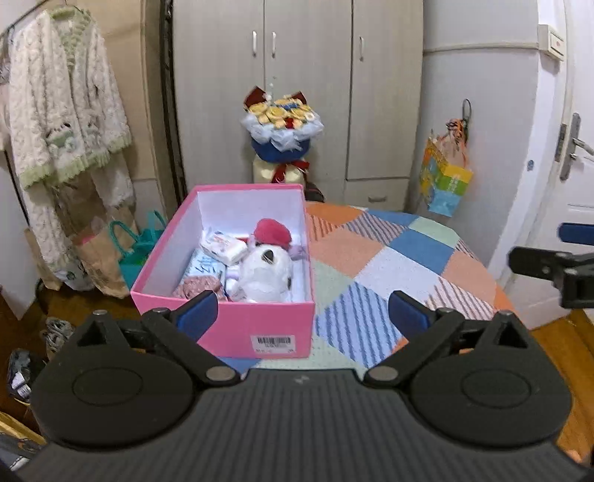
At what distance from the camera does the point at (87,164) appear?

757 mm

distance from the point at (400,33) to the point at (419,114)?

407 mm

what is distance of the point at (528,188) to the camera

618 mm

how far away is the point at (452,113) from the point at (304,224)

907 mm

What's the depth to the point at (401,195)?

1347 mm

